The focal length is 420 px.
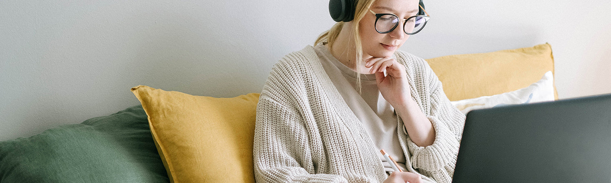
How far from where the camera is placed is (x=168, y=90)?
4.33ft

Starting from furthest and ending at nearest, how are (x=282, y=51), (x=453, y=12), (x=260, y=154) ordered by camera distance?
(x=453, y=12) > (x=282, y=51) > (x=260, y=154)

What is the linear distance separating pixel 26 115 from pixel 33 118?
18mm

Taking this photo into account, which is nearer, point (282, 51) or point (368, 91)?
point (368, 91)

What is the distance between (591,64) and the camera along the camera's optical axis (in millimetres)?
2229

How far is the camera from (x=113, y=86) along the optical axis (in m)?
1.21

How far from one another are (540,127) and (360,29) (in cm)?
59

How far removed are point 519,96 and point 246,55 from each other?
39.6 inches

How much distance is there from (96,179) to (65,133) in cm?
16

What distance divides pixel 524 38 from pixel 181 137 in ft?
5.72

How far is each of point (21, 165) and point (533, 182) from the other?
3.13 ft

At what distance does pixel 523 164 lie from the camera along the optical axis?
648 millimetres

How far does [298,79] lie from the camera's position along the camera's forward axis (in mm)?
1126

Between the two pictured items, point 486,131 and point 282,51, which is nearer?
point 486,131

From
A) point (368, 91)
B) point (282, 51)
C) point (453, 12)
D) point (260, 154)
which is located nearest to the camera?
point (260, 154)

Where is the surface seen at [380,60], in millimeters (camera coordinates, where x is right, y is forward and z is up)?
(203, 1146, 83)

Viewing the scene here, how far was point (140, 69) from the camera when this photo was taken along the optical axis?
4.11 feet

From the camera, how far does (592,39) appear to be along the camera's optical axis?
7.20ft

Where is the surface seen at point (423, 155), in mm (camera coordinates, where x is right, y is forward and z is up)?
(313, 1118, -168)

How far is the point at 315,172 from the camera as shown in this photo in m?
1.11

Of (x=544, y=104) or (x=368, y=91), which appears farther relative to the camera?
(x=368, y=91)

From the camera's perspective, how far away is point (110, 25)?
118cm

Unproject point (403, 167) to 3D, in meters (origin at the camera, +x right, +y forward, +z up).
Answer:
(0.27, 1.17, -0.21)
